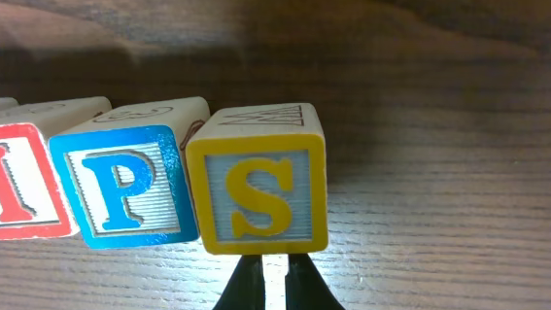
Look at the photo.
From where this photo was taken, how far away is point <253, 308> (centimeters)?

6.0 centimeters.

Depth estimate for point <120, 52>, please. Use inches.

3.5 inches.

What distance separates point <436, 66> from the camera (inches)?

3.4 inches.

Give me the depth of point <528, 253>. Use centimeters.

10.7 centimeters.

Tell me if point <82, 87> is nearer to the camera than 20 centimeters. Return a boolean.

True

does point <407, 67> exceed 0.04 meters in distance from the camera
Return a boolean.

True

